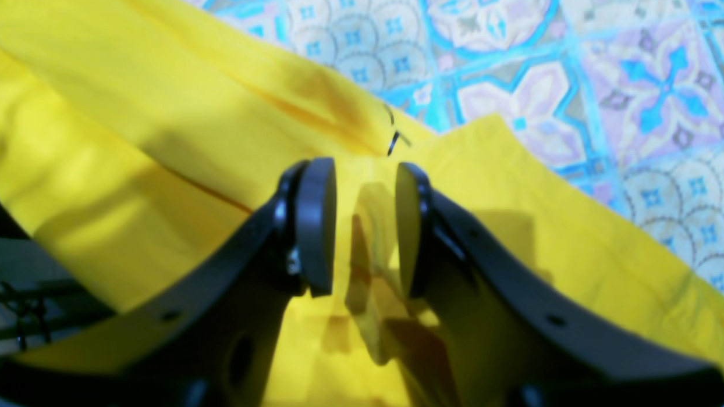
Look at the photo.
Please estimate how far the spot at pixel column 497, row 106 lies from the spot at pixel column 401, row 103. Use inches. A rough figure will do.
~2 inches
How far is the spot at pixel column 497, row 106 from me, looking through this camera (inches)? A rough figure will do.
~8 inches
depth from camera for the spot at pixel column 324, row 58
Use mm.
~210 millimetres
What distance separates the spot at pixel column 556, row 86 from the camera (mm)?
~195 millimetres
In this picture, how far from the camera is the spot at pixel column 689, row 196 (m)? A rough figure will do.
~0.18 metres
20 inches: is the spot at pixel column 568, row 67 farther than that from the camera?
No
